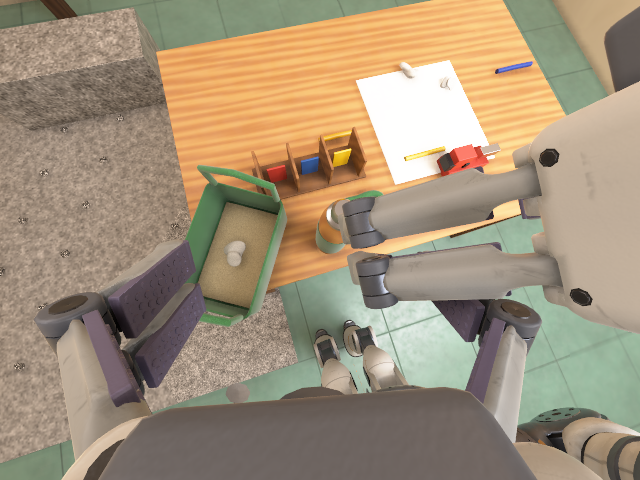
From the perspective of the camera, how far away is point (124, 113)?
1547 millimetres

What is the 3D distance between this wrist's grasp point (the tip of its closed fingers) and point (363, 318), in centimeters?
134.9

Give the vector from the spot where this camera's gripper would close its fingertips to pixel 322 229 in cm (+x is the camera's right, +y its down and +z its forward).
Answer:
(1.1, -3.9, 35.3)

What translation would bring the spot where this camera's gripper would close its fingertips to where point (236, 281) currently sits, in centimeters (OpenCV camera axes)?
(-22.6, 9.8, 52.0)

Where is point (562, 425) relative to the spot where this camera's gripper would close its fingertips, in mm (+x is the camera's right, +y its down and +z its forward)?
(334, 234, 185)

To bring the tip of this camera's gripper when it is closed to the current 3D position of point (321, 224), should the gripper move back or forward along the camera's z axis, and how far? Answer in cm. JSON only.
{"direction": "forward", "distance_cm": 34.9}

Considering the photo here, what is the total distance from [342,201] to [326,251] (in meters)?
0.240

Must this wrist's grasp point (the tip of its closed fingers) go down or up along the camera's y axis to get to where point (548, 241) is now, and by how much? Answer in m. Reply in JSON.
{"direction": "up", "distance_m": 0.017}

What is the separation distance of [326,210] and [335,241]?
0.070 metres

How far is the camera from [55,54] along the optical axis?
125.4 centimetres

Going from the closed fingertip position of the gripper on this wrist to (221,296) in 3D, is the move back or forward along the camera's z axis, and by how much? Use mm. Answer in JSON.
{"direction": "forward", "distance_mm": 511}

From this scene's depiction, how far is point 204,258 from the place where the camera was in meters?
0.662

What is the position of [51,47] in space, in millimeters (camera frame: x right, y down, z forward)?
(-1445, -1036, 1261)

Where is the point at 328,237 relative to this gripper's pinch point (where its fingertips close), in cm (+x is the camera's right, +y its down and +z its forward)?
(2.4, -2.2, 35.8)

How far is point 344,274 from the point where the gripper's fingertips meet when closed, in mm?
1314

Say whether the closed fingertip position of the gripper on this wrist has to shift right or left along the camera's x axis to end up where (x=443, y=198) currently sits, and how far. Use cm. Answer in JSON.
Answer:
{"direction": "right", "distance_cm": 4.7}

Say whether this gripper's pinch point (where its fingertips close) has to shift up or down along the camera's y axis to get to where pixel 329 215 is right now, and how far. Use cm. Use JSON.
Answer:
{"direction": "up", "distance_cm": 6.3}

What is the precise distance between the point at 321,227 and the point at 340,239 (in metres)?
0.046

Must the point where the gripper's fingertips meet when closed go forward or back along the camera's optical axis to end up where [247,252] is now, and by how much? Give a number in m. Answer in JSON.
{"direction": "forward", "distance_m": 0.537}

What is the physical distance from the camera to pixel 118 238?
1389mm
